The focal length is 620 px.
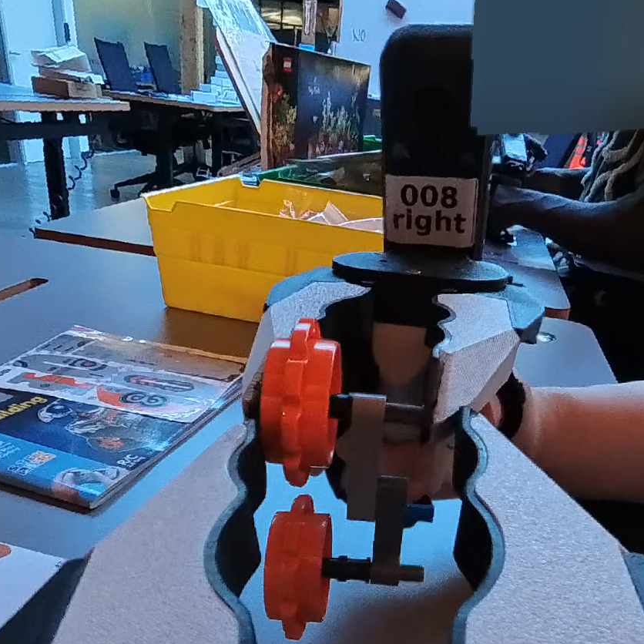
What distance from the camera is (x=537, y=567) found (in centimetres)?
8.2

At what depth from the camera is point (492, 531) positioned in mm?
90

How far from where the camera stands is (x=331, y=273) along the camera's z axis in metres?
0.269

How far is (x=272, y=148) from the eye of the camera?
1200 mm

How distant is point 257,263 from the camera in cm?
60.4
